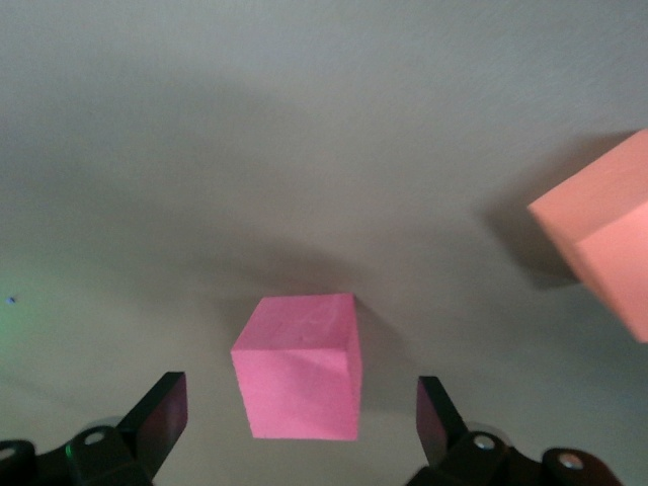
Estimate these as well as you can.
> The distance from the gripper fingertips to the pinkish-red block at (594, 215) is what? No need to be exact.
approx 14 cm
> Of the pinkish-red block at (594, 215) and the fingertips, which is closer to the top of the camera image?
the pinkish-red block at (594, 215)
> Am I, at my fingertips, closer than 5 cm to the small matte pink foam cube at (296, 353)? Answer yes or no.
yes
